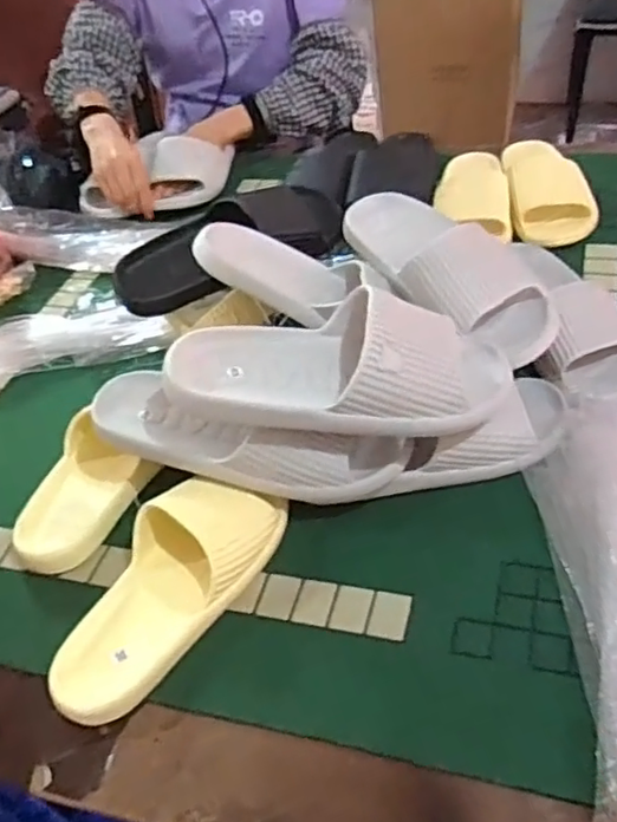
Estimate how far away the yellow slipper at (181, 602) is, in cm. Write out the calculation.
Edges: (244, 490), (62, 716)
True span across the view ≈ 22.8 cm
Span in pixels = √((244 - 62)² + (716 - 490)²) = 290 px
Focal length ≈ 720 px
Depth = focal length × true span / span in pixels = 720 × 22.8 / 290 = 56.6 cm
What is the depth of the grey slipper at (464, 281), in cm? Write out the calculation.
Edges: (352, 204), (556, 336)
True span across the view ≈ 24.1 cm
Span in pixels = √((556 - 352)² + (336 - 204)²) = 243 px
Depth = focal length × true span / span in pixels = 720 × 24.1 / 243 = 71.4 cm
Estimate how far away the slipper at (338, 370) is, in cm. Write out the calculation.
Edges: (164, 356), (511, 370)
True span across the view ≈ 28.0 cm
Span in pixels = √((511 - 164)² + (370 - 356)²) = 347 px
Depth = focal length × true span / span in pixels = 720 × 28.0 / 347 = 58.1 cm
